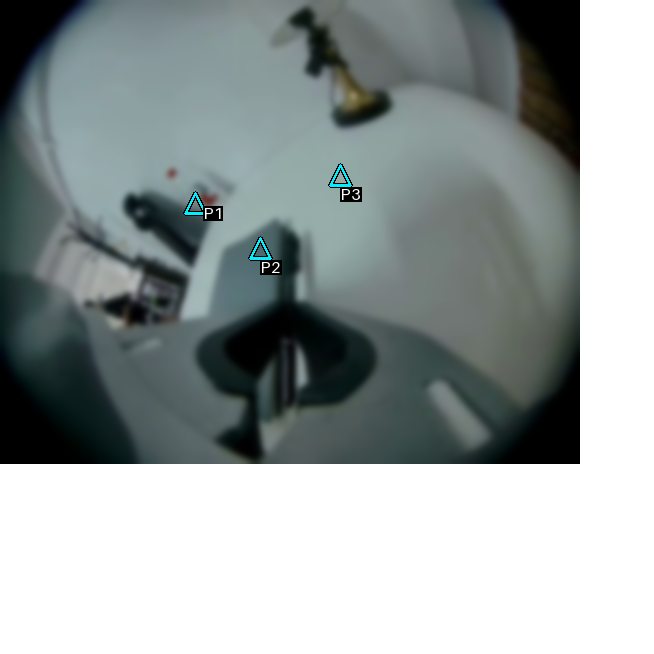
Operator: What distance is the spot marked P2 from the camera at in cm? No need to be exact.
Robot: 16 cm.
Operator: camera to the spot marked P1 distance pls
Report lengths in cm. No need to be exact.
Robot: 59 cm.
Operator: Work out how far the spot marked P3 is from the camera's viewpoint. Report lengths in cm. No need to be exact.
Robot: 17 cm.
